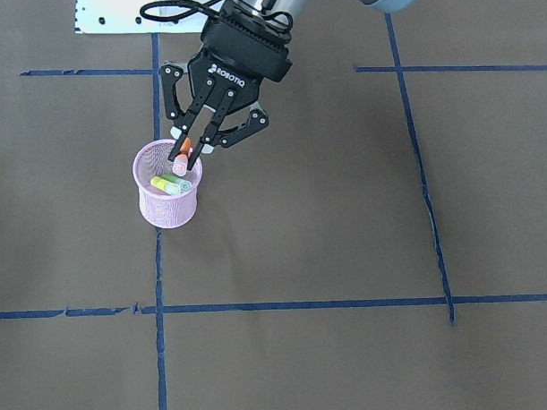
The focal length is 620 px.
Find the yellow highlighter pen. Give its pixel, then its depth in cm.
(173, 189), 79.2 cm
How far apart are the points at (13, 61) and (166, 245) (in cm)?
40.7
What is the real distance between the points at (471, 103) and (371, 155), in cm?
20.6
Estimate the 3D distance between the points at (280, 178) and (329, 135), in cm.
11.4
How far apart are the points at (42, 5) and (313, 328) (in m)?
0.694
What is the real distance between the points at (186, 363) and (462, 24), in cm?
75.5
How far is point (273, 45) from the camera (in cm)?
56.4
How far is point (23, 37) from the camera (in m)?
1.015
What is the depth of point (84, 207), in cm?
89.2
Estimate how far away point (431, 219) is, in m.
0.913
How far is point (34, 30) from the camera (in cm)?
101.7
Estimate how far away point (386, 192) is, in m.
0.923
